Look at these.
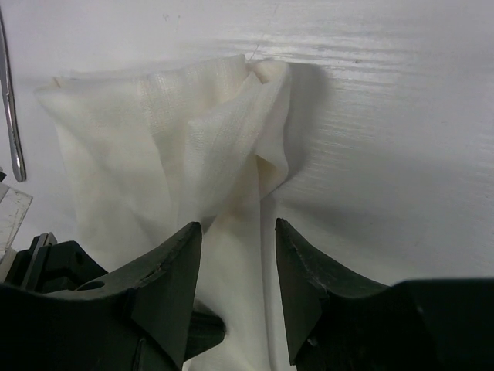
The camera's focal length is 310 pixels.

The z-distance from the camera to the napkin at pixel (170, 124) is 16.1 centimetres.
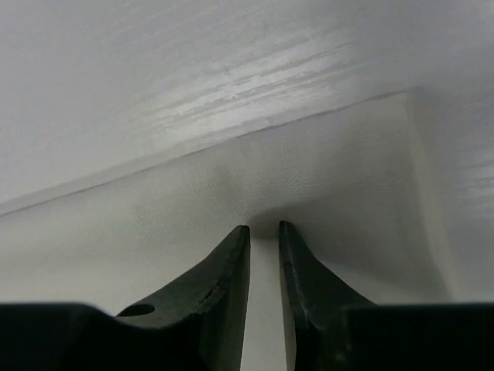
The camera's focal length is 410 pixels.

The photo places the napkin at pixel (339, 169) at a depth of 13.3 centimetres.
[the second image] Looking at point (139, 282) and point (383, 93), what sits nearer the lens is point (383, 93).
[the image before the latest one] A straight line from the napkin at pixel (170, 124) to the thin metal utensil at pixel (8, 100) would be 23.3 centimetres long.
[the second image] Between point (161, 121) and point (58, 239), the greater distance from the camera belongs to point (58, 239).
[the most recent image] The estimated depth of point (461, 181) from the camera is 11.9 centimetres.
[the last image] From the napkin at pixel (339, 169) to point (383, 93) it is 2.8 centimetres.
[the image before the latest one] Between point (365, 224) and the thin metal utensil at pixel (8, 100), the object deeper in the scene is the thin metal utensil at pixel (8, 100).
